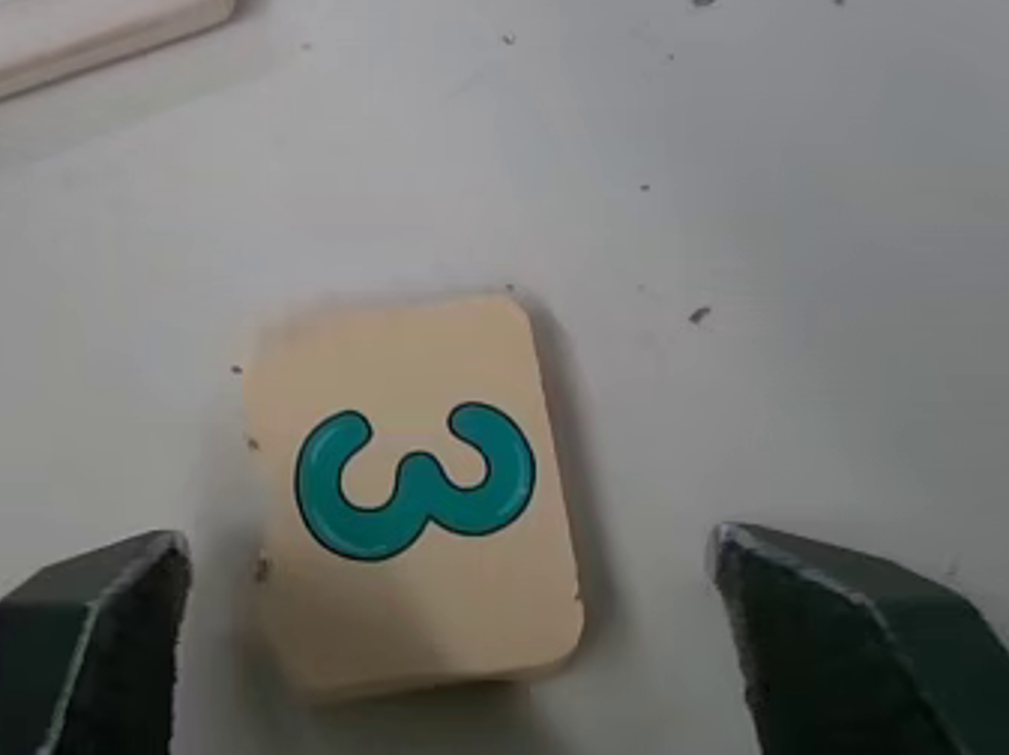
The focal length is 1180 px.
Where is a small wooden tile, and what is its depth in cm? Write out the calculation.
Position in the image: (414, 567)
Edges: (267, 515), (559, 478)
Span in the image = √((559 - 267)² + (515 - 478)²) = 294 px
Physical span ≈ 2.6 cm
Distance = focal length · physical span / span in the image = 1180 · 2.6 / 294 = 10.4 cm
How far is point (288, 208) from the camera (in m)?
0.12
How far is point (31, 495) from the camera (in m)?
0.11
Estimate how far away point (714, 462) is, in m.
0.11
